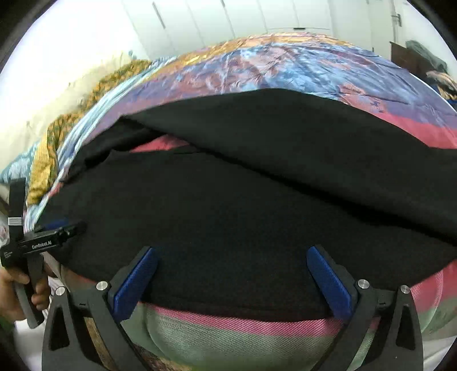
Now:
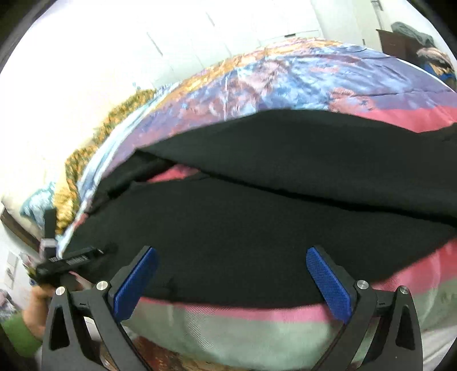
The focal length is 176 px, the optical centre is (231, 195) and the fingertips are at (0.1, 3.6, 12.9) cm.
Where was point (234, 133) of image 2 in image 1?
[233, 108]
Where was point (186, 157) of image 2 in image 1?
[177, 128]
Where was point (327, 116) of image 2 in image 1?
[341, 107]
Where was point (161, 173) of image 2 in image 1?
[145, 144]
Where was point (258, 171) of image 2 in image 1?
[258, 152]
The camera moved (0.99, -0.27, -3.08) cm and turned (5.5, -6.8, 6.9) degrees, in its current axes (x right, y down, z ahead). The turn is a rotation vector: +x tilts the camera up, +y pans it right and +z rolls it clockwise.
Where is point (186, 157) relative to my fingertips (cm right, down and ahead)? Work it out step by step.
In image 1: (177, 128)
Lens distortion: small
Without the rotation = (177, 128) rotated by (-5.5, 6.8, -6.9) degrees = (194, 154)
Disparity in x = 194 - 186 = 8 px, too small to triangulate
Depth by eye ~ 26.0 cm
Right of the camera ~ -6.8 cm
Down from the camera ~ -6.0 cm
From the fingertips = (right, down, depth) - fingertips = (-6.8, -6.0, 26.0) - (0.1, 3.6, 12.9) = (-6.9, -9.6, 13.1) cm
Between the fingers? no
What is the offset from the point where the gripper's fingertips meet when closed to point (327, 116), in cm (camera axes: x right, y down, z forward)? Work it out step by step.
In image 1: (341, 107)
Lens distortion: too large to triangulate
Depth by eye ~ 18.2 cm
Right of the camera ~ 12.2 cm
Down from the camera ~ -10.0 cm
From the fingertips = (right, down, depth) - fingertips = (12.2, -10.0, 18.2) - (0.1, 3.6, 12.9) = (12.1, -13.6, 5.3) cm
Between the fingers? no
